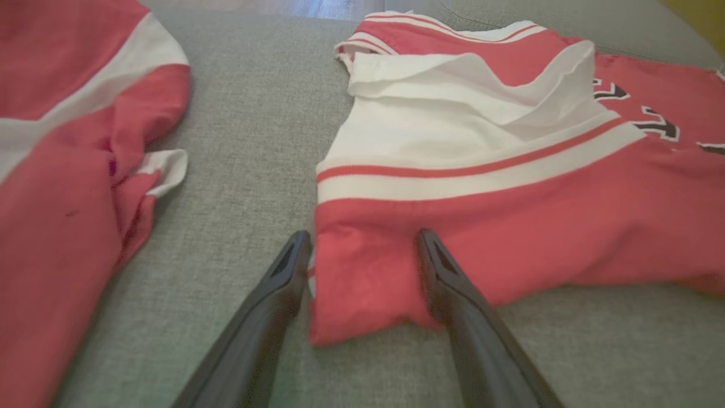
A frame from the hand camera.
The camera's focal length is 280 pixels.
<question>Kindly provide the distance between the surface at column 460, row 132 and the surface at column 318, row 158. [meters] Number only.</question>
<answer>0.068</answer>
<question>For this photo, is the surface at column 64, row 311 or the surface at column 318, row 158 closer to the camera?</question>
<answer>surface at column 64, row 311</answer>
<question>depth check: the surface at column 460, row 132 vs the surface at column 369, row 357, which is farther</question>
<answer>surface at column 460, row 132</answer>
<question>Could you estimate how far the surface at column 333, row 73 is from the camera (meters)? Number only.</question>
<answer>0.147</answer>
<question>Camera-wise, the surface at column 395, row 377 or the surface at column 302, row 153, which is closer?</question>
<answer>surface at column 395, row 377</answer>
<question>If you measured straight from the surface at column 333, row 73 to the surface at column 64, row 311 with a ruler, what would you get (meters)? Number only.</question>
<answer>0.143</answer>
